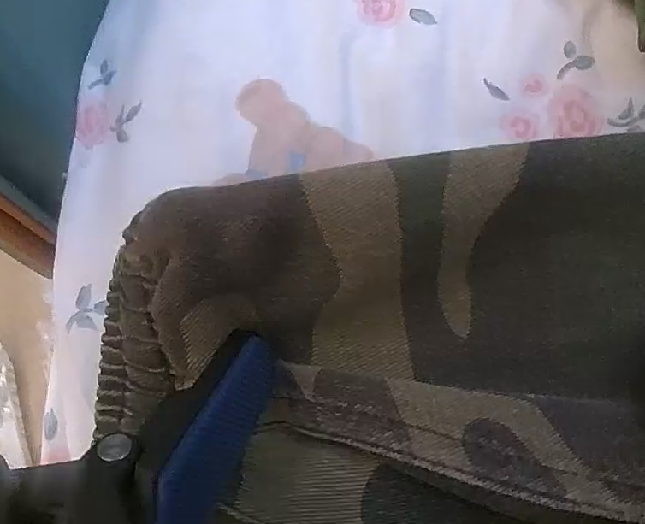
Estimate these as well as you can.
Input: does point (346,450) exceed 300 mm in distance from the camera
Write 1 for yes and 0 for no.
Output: 0
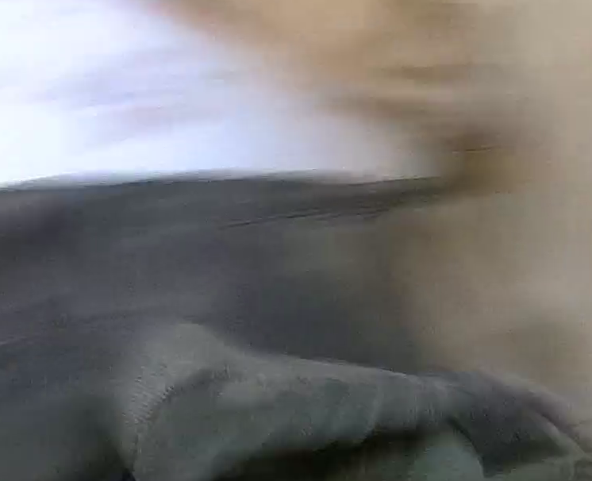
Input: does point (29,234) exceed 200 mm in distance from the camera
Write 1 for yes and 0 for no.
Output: 0
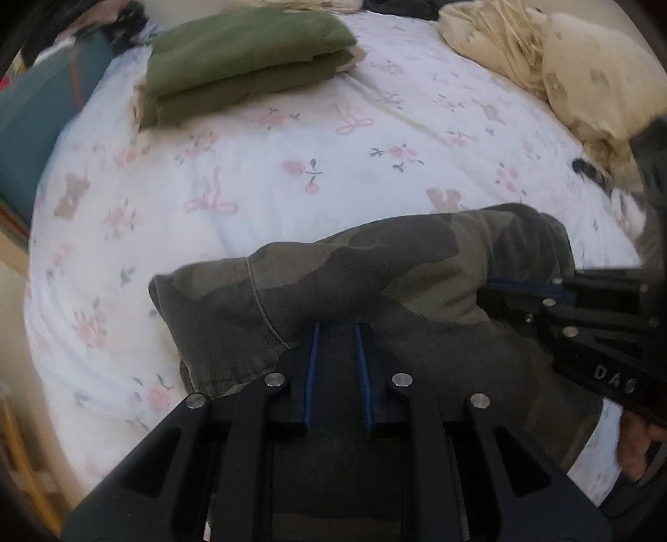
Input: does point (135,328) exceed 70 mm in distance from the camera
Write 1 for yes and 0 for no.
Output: 1
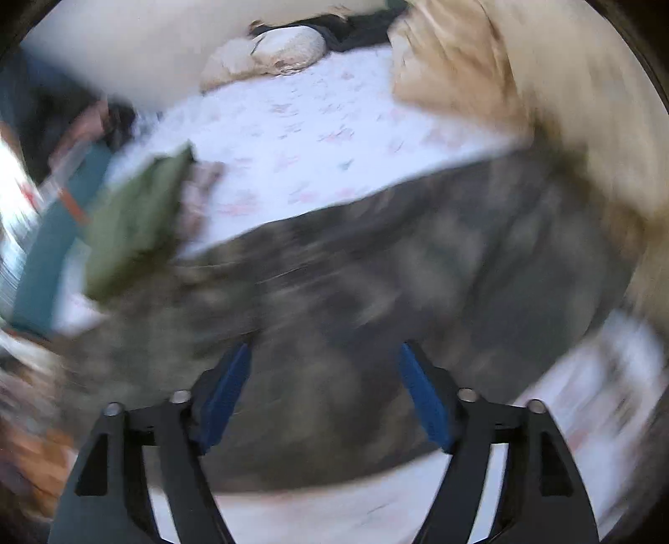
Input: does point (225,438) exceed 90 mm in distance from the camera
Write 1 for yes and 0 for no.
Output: 1
